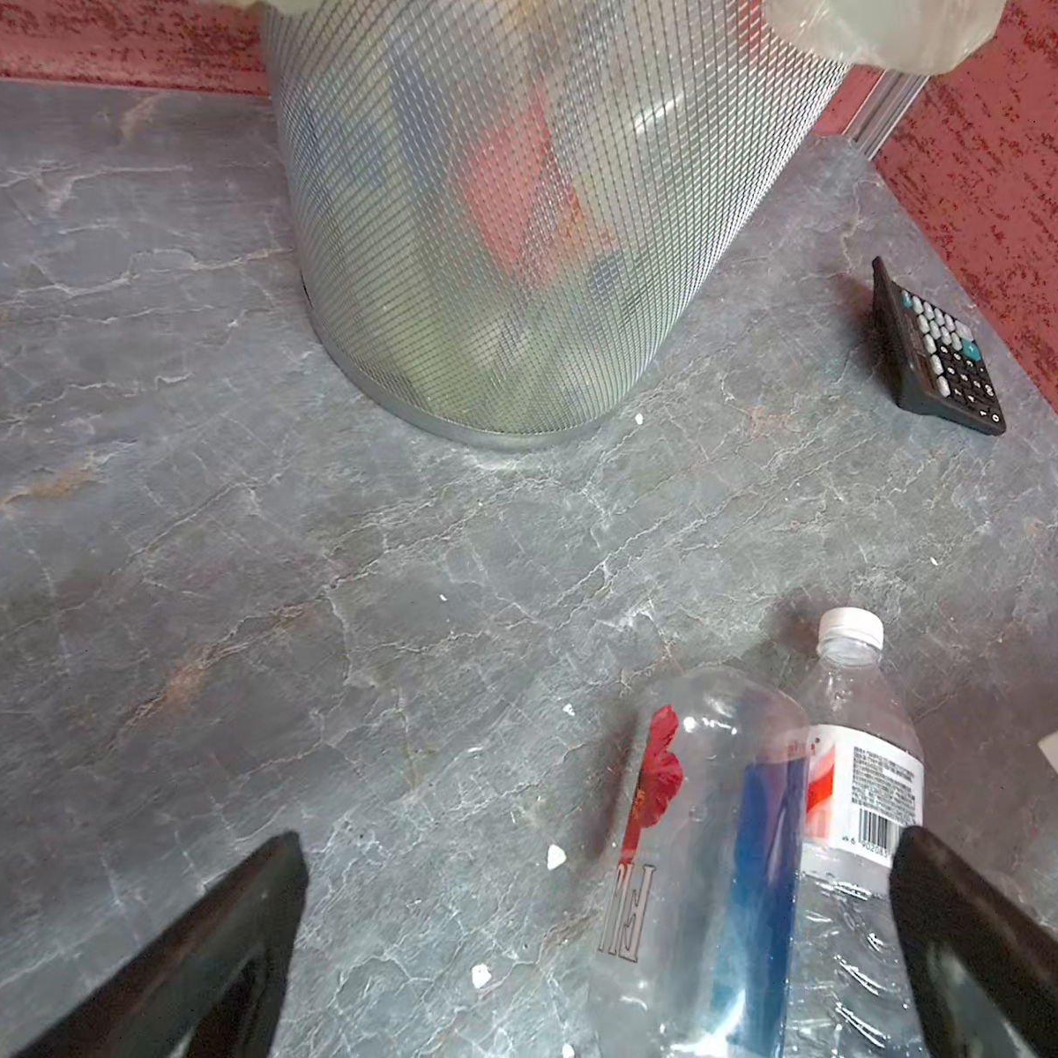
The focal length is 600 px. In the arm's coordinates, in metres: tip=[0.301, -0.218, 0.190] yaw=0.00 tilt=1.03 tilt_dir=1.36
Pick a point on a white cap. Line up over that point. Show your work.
White cap: pixel (847, 622)
Spot straight below the gripper: (446, 888)
Offset right in the picture: about 0.191 m
Offset up in the picture: about 0.113 m
Picture right, in the arm's axes = (cos(yaw), sin(yaw)) = (cos(0.00), sin(0.00)) = (1.000, 0.000)
Picture up, in the arm's axes = (-sin(yaw), cos(yaw)) = (0.000, 1.000)
Move = offset right * picture right + offset up * picture up = 0.191 * (1.000, 0.000) + 0.113 * (0.000, 1.000) = (0.191, 0.113) m
Target = tip + move = (0.301, -0.218) + (0.191, 0.113) = (0.492, -0.105) m
Length of the move = sqrt(0.191^2 + 0.113^2) = 0.222 m
Lined up before the move (within 0.02 m)? 0.222 >= 0.02, so no
